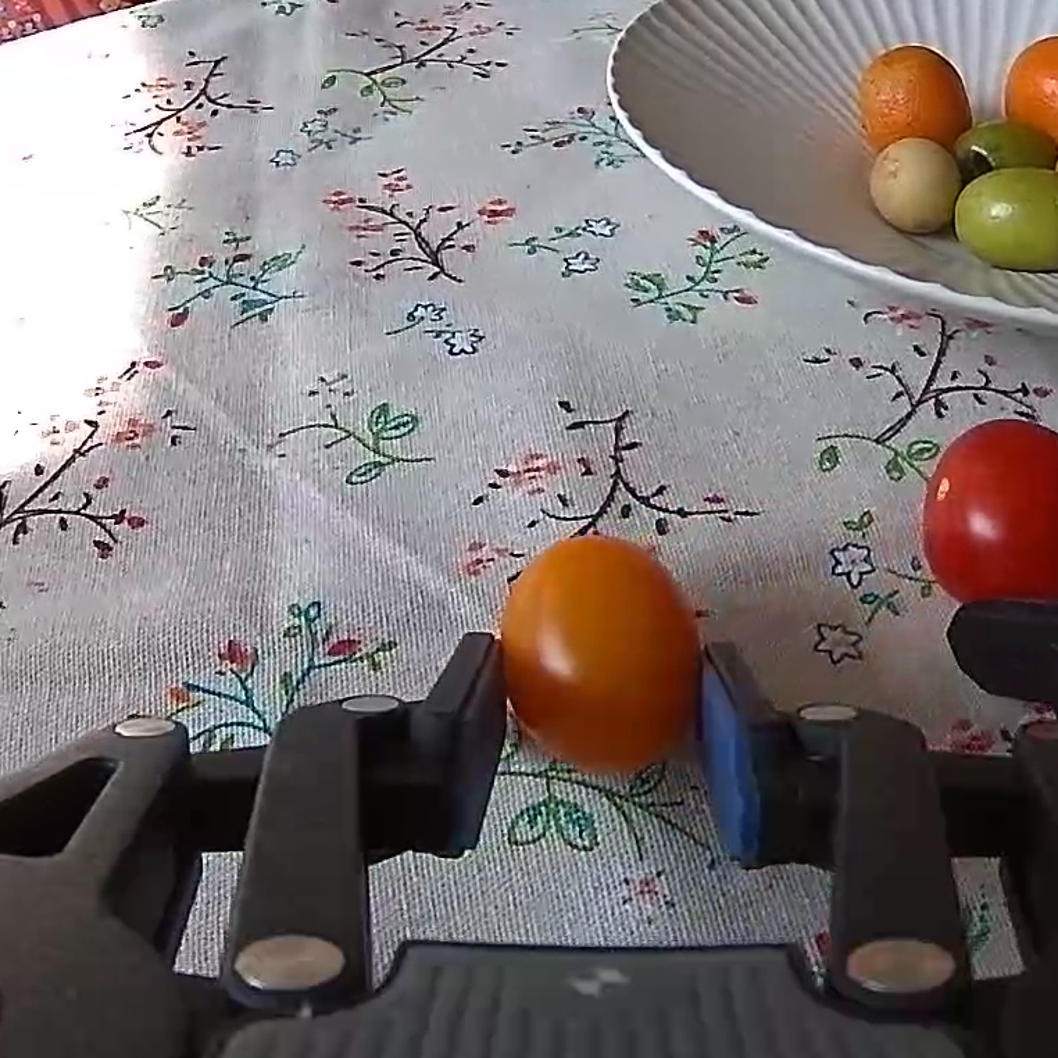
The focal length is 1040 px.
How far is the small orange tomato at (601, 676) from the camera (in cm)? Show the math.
Real size ≈ 3.5 cm
Edges: (601, 536), (601, 774)
Size in the image = 774 − 536 = 238 px
Depth = focal length × real size / size in the image = 1040 × 3.5 / 238 = 15.3 cm
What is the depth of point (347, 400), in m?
0.223
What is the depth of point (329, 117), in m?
0.319
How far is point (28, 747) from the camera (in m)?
0.159
